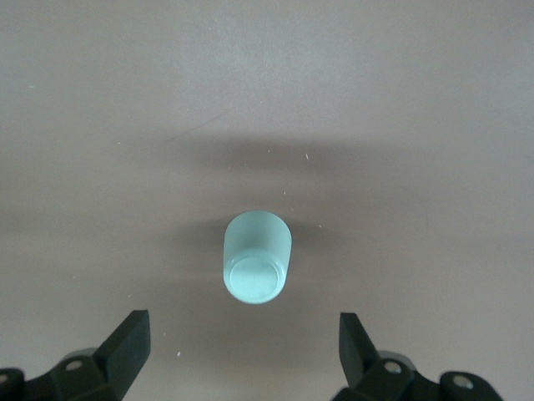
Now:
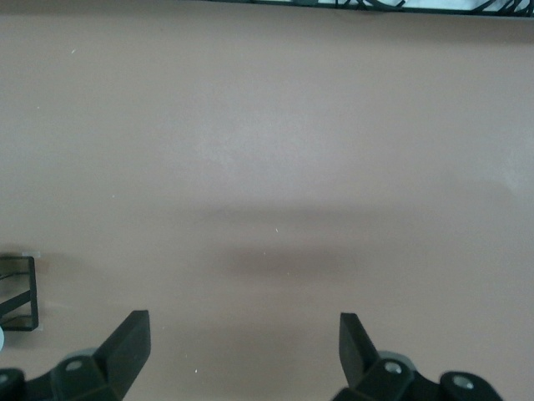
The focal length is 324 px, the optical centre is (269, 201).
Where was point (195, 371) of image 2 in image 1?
[177, 353]
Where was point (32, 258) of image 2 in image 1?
out of view
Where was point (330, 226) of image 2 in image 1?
[395, 155]
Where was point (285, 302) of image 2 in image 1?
[311, 268]
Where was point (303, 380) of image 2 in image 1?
[327, 370]
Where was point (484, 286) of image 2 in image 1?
out of view
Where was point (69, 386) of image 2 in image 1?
on the gripper
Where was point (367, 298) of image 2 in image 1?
[436, 268]
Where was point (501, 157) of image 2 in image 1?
out of view
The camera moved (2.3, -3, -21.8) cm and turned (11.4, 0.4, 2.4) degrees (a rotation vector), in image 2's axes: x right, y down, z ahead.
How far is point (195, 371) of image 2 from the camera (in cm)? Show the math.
In image 1: (177, 353)
Lens distortion: small
With the camera's turn undone = (177, 353) rotated by (-11.4, -0.4, -2.4) degrees = (171, 446)
Disparity in y = 446 - 371 = 75 px
Pixels from centre = 446 - 201 = 245 px
Depth = (focal length × move down - pixels from centre × move ahead) / disparity = (324 × (-3) - 245 × (-21.8)) / 75 = (-972 - (-5341)) / 75 = 4369 / 75 = 58.3 cm
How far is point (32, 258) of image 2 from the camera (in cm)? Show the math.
In image 1: out of view, so can't triangulate
Depth by eye ≈ 56.2 cm
